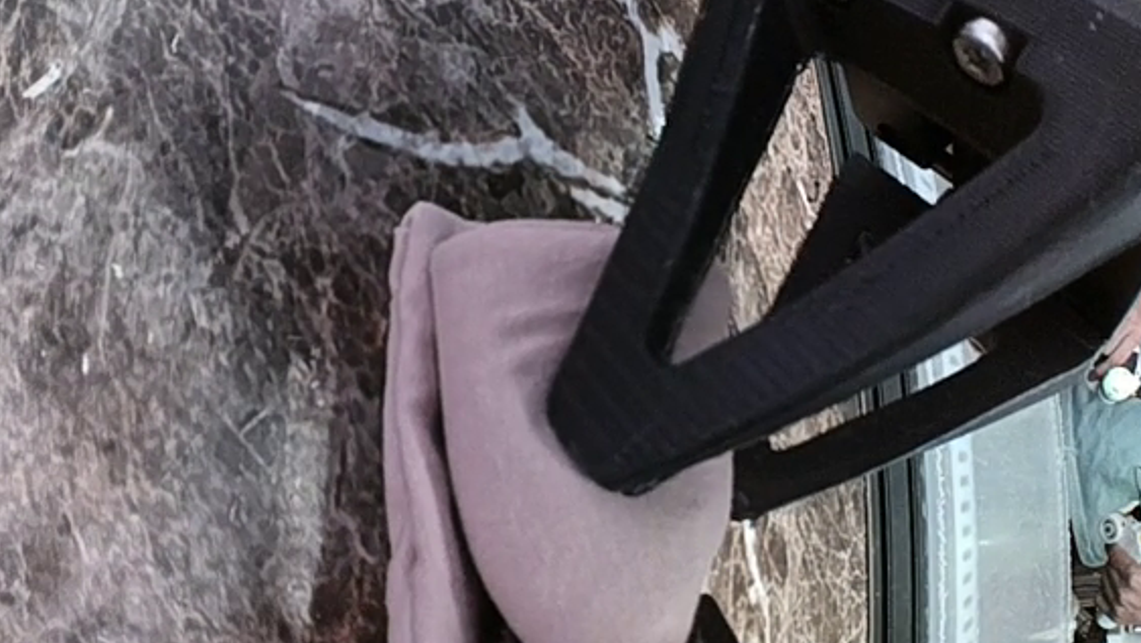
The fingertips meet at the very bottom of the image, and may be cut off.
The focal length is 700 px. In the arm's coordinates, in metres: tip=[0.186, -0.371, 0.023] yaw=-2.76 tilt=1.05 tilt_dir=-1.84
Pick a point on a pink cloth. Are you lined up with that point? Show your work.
Pink cloth: at (592, 570)
Going straight down, the gripper lands at: (548, 616)
Gap right in the image ≈ -0.019 m (as if seen from straight overhead; perspective puts the point's pixel right of the landing spot)
Gap up in the image ≈ 0.012 m
Image right, in the arm's axes = (cos(yaw), sin(yaw)) = (cos(-2.76), sin(-2.76)) = (-0.928, -0.372)
Image up, in the arm's axes = (-sin(yaw), cos(yaw)) = (0.372, -0.928)
Move = gap right × image right + gap up × image up = -0.019 × (-0.928, -0.372) + 0.012 × (0.372, -0.928) = (0.022, -0.004) m
Target = tip + move = (0.186, -0.371) + (0.022, -0.004) = (0.208, -0.375) m
Distance to move = √(0.022² + (-0.004)²) = 0.022 m
Lined up (within 0.02 m)? 0.022 ≥ 0.02, so no
